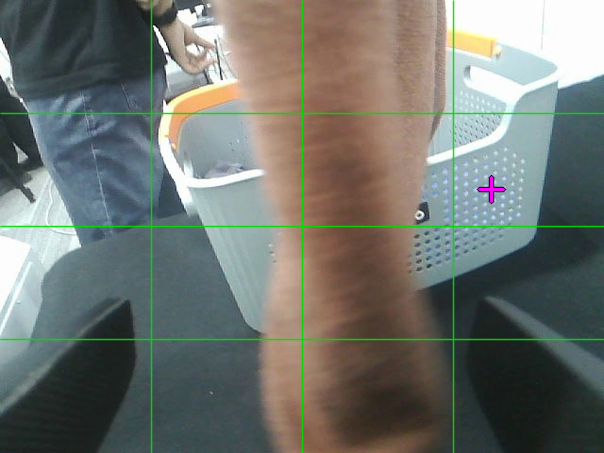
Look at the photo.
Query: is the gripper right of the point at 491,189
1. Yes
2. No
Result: 2.
